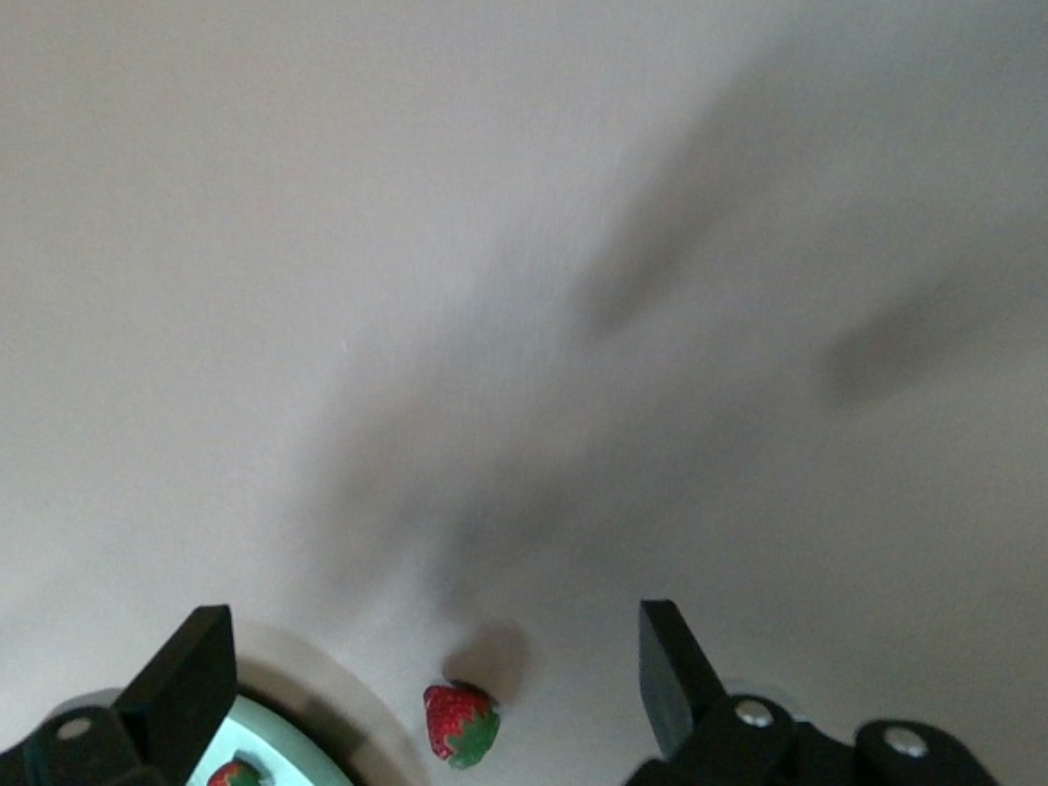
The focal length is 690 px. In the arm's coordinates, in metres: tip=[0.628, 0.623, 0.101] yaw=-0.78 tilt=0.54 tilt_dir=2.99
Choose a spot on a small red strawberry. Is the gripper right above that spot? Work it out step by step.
Small red strawberry: pixel (461, 710)
Spot straight below the gripper: (565, 432)
Gap right in the picture ≈ -0.036 m
Gap up in the picture ≈ -0.141 m
Picture right, in the arm's axes = (cos(yaw), sin(yaw)) = (cos(-0.78), sin(-0.78)) = (0.711, -0.703)
Picture up, in the arm's axes = (-sin(yaw), cos(yaw)) = (0.703, 0.711)
Move = gap right × picture right + gap up × picture up = -0.036 × (0.711, -0.703) + (-0.141) × (0.703, 0.711) = (-0.125, -0.075) m
Target = tip + move = (0.628, 0.623) + (-0.125, -0.075) = (0.503, 0.548) m
Distance to move = √((-0.125)² + (-0.075)²) = 0.146 m
Lined up (within 0.02 m)? 0.146 ≥ 0.02, so no
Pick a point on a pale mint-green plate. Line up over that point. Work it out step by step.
Pale mint-green plate: pixel (258, 737)
Spot straight below the gripper: (565, 432)
Gap right in the picture ≈ -0.146 m
Gap up in the picture ≈ -0.199 m
Picture right, in the arm's axes = (cos(yaw), sin(yaw)) = (cos(-0.78), sin(-0.78)) = (0.711, -0.703)
Picture up, in the arm's axes = (-sin(yaw), cos(yaw)) = (0.703, 0.711)
Move = gap right × picture right + gap up × picture up = -0.146 × (0.711, -0.703) + (-0.199) × (0.703, 0.711) = (-0.244, -0.039) m
Target = tip + move = (0.628, 0.623) + (-0.244, -0.039) = (0.384, 0.584) m
Distance to move = √((-0.244)² + (-0.039)²) = 0.247 m
Lined up before the move (within 0.02 m)? 0.247 ≥ 0.02, so no
